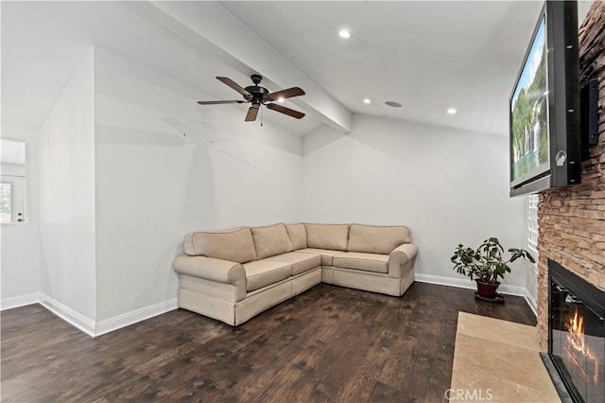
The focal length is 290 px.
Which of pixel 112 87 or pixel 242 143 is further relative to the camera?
pixel 242 143

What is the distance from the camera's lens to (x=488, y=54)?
7.57 feet

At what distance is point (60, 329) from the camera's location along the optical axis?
2957 mm

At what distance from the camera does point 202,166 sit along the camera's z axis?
3.94 meters

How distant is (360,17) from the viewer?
7.26ft

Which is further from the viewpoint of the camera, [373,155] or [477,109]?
[373,155]

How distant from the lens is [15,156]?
3744 mm

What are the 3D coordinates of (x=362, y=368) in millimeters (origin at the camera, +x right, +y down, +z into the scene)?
(473, 1314, 2250)

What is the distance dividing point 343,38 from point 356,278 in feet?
10.4

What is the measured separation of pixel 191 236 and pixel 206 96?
1954 millimetres

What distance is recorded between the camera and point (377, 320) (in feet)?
10.4

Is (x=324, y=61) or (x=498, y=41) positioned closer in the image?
(x=498, y=41)

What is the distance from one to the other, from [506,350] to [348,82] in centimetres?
323

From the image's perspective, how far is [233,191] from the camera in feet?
14.6

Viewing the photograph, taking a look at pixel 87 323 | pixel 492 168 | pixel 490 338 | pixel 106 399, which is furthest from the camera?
pixel 492 168

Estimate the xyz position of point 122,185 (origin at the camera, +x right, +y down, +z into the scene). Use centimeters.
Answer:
(-192, -17, 305)

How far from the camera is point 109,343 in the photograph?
263 cm

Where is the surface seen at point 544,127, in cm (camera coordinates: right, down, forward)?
(118, -36, 139)

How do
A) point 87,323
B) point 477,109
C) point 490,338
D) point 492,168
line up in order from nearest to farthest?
point 490,338 → point 87,323 → point 477,109 → point 492,168

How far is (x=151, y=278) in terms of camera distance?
329 centimetres

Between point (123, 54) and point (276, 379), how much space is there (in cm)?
342

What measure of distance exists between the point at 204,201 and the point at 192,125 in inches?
40.3

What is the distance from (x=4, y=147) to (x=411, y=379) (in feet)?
17.1
